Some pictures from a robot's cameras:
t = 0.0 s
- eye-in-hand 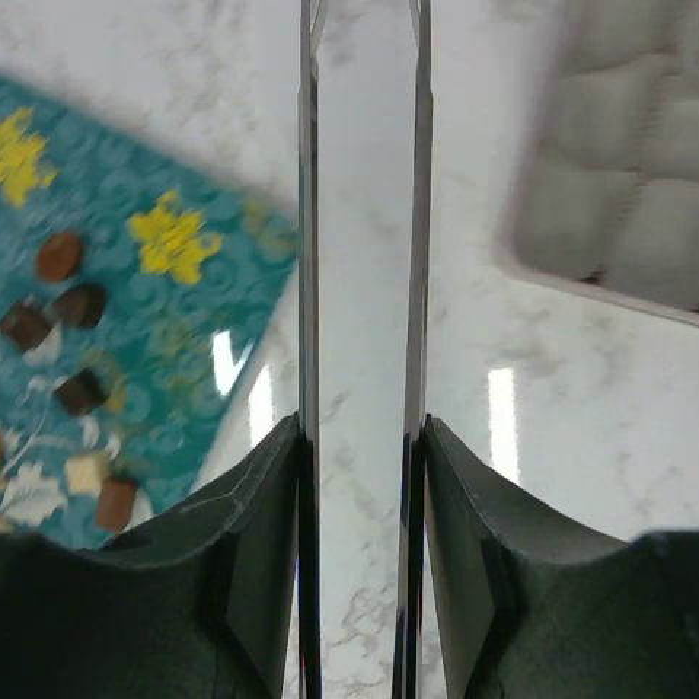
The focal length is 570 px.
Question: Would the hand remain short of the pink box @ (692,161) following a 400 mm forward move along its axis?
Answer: no

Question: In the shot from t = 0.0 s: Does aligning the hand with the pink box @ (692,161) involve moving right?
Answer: yes

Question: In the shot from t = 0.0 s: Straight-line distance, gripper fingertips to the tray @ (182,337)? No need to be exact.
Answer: The fingertips are 268 mm from the tray @ (182,337).

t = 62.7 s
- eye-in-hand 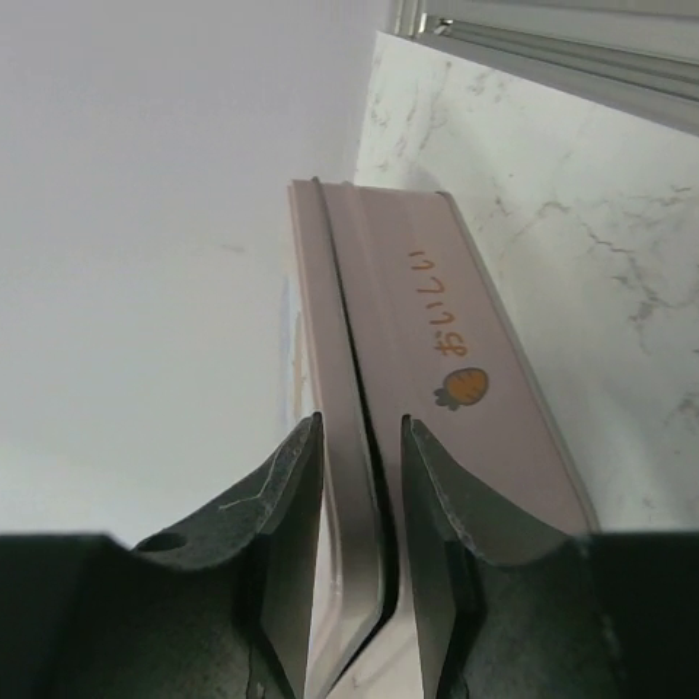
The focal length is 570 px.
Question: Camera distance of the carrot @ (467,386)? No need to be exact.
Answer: Looks like 179 mm.

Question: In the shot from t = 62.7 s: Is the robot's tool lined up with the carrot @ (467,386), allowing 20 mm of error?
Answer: no

